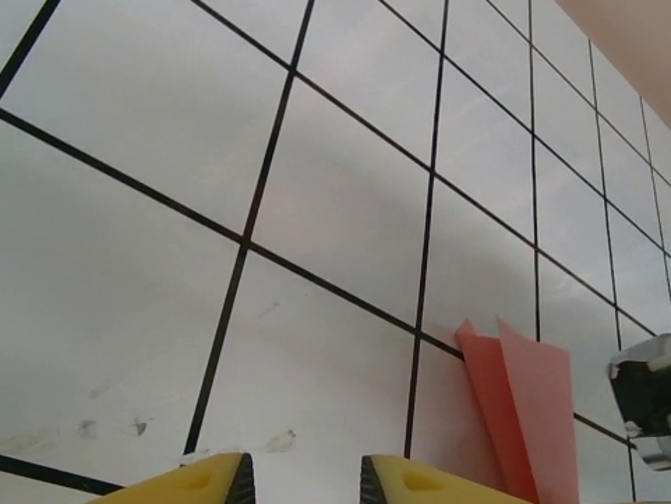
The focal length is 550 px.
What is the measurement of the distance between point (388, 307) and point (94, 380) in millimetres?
138

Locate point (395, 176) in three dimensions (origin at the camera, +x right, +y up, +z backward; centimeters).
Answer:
(3.1, 3.9, -29.5)

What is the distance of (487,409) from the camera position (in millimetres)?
282

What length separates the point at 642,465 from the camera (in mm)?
366

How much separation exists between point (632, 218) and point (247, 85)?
387mm

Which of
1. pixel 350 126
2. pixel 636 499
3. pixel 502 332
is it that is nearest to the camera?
pixel 350 126

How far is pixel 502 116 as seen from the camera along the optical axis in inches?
15.59

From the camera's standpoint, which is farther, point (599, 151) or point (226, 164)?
point (599, 151)

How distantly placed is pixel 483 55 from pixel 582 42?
0.206 metres

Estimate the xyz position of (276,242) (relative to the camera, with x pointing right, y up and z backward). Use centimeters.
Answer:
(-2.4, 0.4, -22.9)

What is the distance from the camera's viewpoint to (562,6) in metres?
0.550

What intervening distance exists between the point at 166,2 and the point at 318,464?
200 mm

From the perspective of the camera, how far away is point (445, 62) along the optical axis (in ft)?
1.213

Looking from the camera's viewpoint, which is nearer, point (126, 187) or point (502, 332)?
point (126, 187)

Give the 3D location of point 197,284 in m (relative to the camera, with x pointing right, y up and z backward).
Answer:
(-0.050, -0.012, -0.199)

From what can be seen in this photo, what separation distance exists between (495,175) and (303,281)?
18.6 centimetres

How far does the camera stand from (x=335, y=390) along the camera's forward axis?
0.224m

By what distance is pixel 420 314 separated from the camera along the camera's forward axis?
0.895 feet

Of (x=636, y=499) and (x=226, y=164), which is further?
(x=636, y=499)

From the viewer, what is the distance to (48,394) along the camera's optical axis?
0.507 feet

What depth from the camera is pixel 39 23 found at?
0.192 meters

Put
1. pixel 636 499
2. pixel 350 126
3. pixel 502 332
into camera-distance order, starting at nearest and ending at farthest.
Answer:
pixel 350 126, pixel 502 332, pixel 636 499

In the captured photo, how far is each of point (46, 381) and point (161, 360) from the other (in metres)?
0.037
